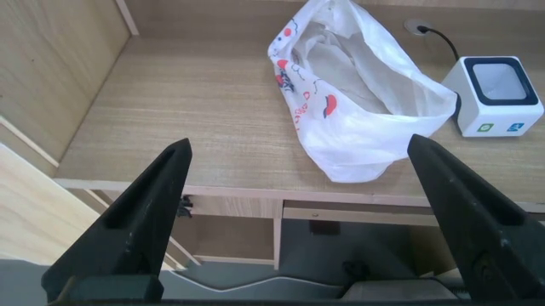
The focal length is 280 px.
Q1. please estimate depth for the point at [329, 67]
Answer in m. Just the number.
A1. 0.481

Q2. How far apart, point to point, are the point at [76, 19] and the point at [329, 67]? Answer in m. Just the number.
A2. 0.394

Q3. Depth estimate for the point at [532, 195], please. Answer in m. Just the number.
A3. 0.368

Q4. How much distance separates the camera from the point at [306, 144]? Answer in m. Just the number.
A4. 0.342

